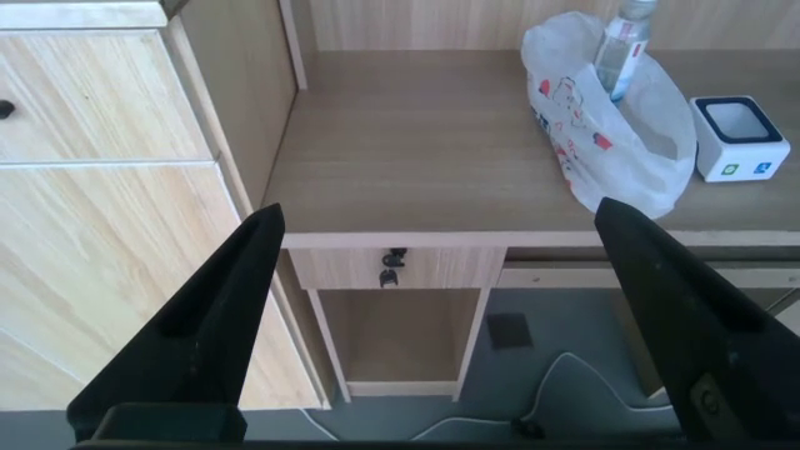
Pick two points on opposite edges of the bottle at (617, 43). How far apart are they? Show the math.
Real size ≈ 5.2 cm
Endpoints: (603, 37), (641, 53)
Apparent size = √((641 − 603)² + (53 − 37)²) = 41 px
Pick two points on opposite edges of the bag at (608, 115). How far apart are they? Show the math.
Real size ≈ 18.9 cm
Endpoints: (551, 143), (674, 84)
Apparent size = √((674 − 551)² + (143 − 84)²) = 136 px
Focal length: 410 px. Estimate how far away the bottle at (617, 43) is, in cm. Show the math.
Depth = focal length × real size ÷ apparent size = 410 × 5.2 ÷ 41 = 52.0 cm
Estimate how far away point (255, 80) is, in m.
0.500
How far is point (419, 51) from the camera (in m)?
0.774
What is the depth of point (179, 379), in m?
0.072
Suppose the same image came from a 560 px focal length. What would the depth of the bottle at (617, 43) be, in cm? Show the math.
Depth = focal length × real size ÷ apparent size = 560 × 5.2 ÷ 41 = 71.0 cm
